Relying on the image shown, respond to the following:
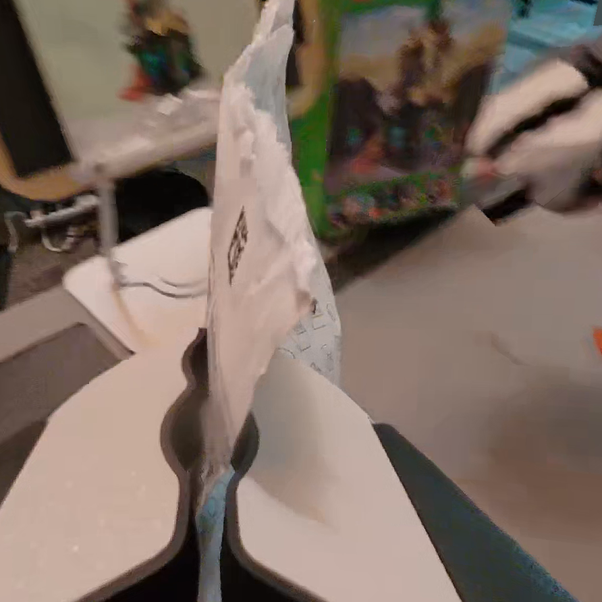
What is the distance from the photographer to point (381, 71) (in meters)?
0.587

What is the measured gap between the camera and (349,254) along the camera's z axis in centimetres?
65.8

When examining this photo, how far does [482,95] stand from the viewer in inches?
26.19

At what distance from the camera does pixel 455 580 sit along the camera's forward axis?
0.069 metres

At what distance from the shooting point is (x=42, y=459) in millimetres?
78

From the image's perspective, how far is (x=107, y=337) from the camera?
1.709 feet

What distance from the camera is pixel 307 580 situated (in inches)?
2.57

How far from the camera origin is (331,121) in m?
0.592

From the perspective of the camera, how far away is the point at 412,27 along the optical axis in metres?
0.575
